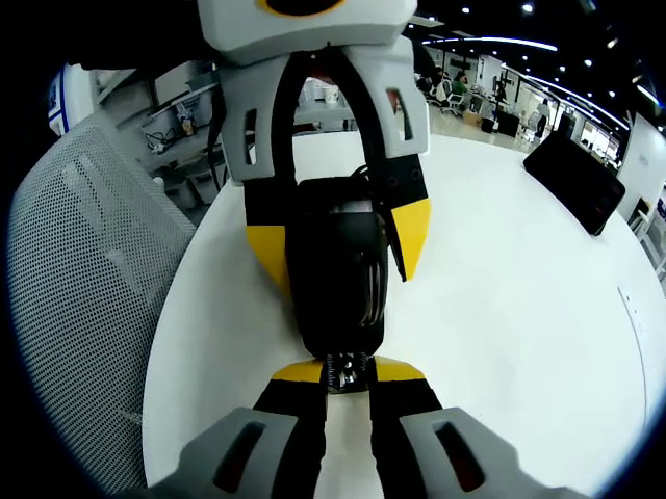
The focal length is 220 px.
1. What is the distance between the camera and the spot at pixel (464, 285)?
about 15.7 centimetres
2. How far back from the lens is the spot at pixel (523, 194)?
about 25.6 centimetres
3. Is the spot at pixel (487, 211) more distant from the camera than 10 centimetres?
yes
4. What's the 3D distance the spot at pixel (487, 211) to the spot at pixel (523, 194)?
about 13.0 centimetres
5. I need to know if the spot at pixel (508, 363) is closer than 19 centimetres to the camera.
yes
